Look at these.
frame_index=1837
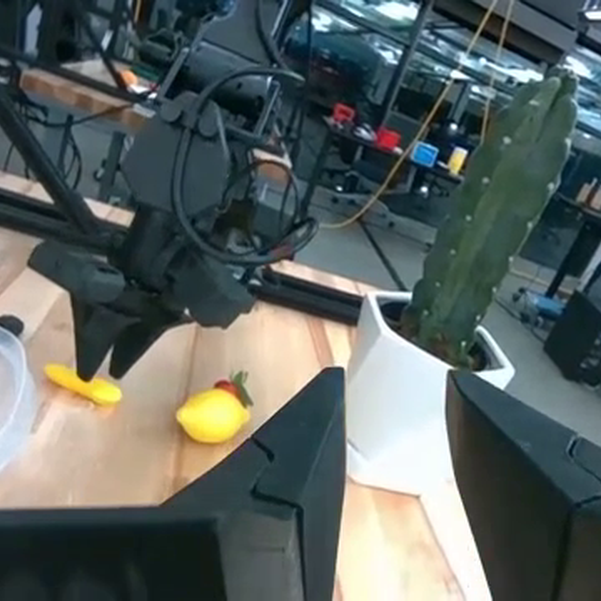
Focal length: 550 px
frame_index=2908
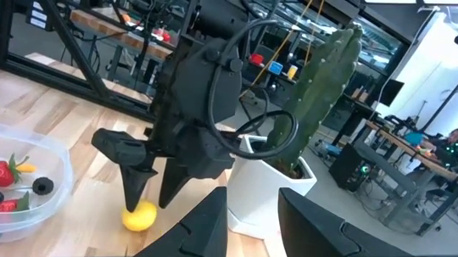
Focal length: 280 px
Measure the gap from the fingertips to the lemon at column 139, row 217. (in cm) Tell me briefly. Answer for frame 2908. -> About 29.1cm.
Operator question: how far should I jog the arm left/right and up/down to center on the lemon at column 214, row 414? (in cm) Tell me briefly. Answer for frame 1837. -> 12.4cm to the left and 18.1cm down in the gripper frame.
